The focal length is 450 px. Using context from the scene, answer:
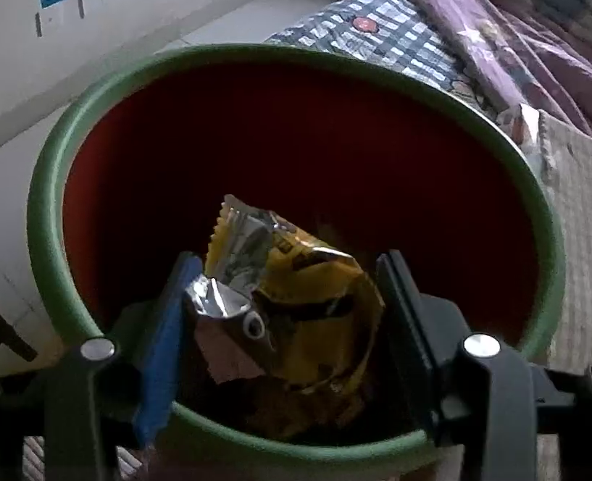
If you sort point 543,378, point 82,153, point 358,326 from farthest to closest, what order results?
1. point 82,153
2. point 358,326
3. point 543,378

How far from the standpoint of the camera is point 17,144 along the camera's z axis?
1274 mm

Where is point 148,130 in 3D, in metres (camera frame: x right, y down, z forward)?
(-0.084, -0.061, 0.238)

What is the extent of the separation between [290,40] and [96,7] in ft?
2.724

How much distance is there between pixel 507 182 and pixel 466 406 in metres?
0.185

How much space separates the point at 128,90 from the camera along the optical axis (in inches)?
8.14

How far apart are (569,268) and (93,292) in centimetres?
28.9

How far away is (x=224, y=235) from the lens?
0.427 feet

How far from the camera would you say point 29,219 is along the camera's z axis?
0.475ft

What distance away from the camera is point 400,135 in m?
0.276

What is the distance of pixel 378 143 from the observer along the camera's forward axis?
28.5 centimetres

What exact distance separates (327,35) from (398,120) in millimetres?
849

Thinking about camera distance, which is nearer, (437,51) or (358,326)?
(358,326)

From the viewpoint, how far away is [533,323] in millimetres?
164

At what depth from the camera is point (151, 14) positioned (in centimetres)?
154.5

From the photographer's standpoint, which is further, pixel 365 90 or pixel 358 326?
pixel 365 90

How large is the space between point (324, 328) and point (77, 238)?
0.129 m

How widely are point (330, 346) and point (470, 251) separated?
0.172m

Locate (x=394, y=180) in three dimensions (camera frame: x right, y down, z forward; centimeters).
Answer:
(6.6, -3.9, 29.2)

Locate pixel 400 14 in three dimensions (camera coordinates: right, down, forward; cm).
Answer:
(31.6, -65.9, 117.8)

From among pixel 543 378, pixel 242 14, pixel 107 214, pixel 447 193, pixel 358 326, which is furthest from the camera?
pixel 242 14

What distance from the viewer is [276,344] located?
0.379 feet
